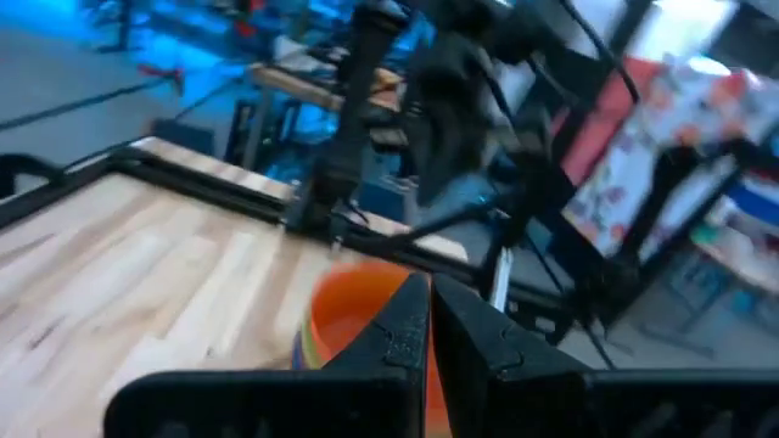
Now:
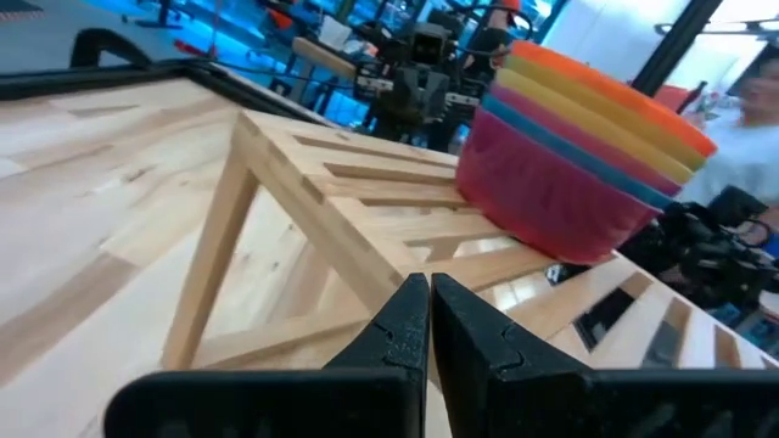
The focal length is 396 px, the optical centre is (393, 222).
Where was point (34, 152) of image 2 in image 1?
out of view
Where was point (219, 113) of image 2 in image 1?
[148, 213]
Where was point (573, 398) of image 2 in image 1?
on the gripper
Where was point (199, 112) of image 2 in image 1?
[124, 219]
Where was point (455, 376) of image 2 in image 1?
on the gripper
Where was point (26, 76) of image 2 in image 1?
out of view
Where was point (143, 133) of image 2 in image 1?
[57, 272]
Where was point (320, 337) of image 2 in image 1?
out of view
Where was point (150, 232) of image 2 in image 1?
[50, 413]
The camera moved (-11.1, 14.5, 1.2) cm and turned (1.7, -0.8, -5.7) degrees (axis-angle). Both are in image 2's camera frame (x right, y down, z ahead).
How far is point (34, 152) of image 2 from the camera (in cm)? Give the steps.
Match in image 1: out of view, so can't triangulate
Estimated depth ≈ 36.1 cm
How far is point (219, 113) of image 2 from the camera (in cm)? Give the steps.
Match in image 1: (148, 213)
Lens distortion: small
Without the rotation = (148, 213) rotated by (-1.7, 0.8, 5.7) degrees = (157, 201)
Parallax in y = 201 − 113 = 88 px
Pixels from centre = 201 − 222 = -21 px
Depth = (focal length × move down − pixels from centre × move ahead) / parallax = (396 × 14.5 − (-21) × 1.2) / 88 = (5742 − (-25.2)) / 88 = 5767.2 / 88 = 65.5 cm
